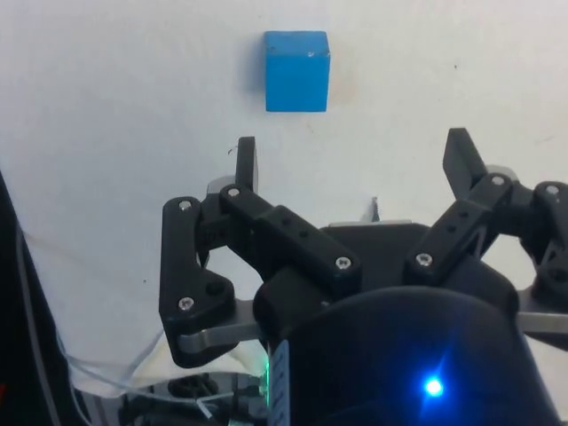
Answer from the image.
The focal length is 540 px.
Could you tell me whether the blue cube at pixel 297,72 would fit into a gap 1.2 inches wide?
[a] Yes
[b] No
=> b
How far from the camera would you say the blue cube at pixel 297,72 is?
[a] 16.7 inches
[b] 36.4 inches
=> a
